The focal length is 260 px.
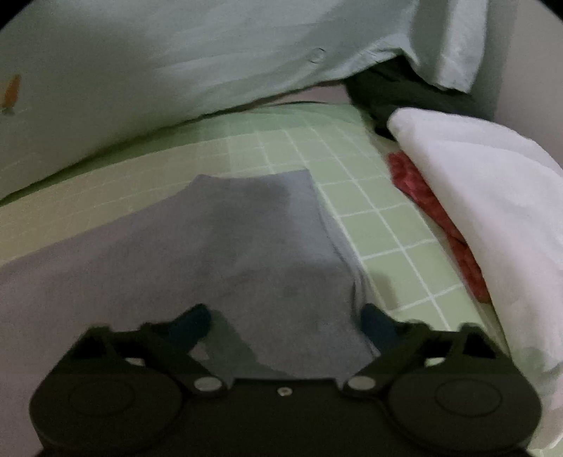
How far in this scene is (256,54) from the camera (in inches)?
11.01

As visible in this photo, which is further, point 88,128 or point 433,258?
point 88,128

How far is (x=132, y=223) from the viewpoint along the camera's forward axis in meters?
0.212

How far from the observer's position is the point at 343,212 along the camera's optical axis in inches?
8.50

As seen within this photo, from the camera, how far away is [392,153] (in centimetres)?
27.5

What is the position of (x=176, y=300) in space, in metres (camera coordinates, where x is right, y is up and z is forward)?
(-0.066, -0.032, 0.148)

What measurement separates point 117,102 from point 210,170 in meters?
0.178

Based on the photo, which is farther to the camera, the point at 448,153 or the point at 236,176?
the point at 236,176

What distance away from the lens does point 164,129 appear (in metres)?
0.358

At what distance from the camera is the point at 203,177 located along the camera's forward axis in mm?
250

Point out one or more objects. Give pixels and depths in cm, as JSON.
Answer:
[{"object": "folded white cloth", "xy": [486, 197], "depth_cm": 15.6}]

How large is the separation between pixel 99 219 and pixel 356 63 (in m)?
0.430

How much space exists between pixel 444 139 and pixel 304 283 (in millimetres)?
194

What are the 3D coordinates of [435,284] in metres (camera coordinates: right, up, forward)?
(0.107, -0.027, 0.165)

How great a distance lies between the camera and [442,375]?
5.3cm

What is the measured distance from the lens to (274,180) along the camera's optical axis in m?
0.239

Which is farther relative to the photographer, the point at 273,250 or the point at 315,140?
the point at 315,140

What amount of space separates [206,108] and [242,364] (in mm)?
353
